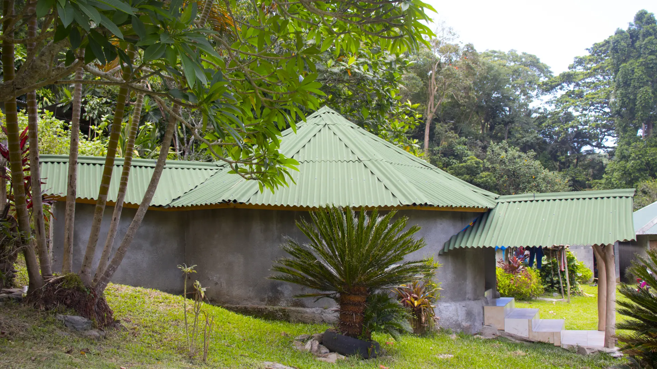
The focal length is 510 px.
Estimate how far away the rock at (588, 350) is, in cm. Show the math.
Endpoints: (575, 349), (598, 352)
Real size ≈ 42.9 cm
Size in the image = √((598 − 575)² + (352 − 349)²) = 23 px
Depth = focal length × real size / size in the image = 510 × 42.9 / 23 = 951.3 cm
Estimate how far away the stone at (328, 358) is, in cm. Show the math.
Endpoints: (318, 357), (339, 359)
Real size ≈ 30.3 cm
Size in the image = √((339 − 318)² + (359 − 357)²) = 21 px
Depth = focal length × real size / size in the image = 510 × 30.3 / 21 = 735.9 cm
